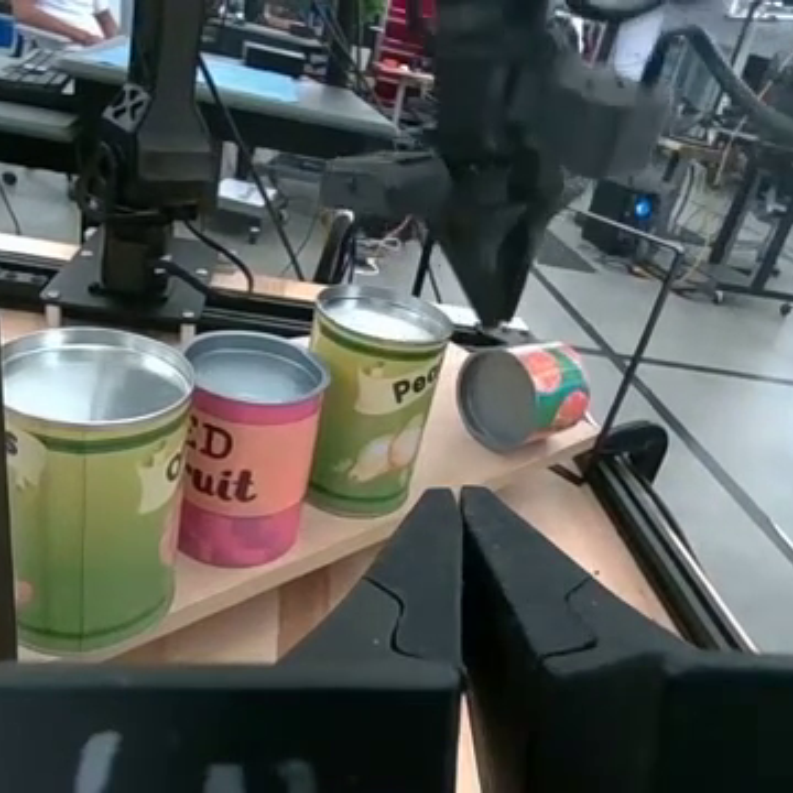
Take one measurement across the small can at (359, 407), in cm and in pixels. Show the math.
Actual size: about 11.8 cm
Endpoints: (331, 512), (391, 291)
Size in the image = sqrt((391 - 331)^2 + (512 - 291)^2) = 229 px
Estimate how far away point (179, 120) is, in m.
0.522
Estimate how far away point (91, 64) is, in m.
0.901
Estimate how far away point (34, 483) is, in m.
0.223
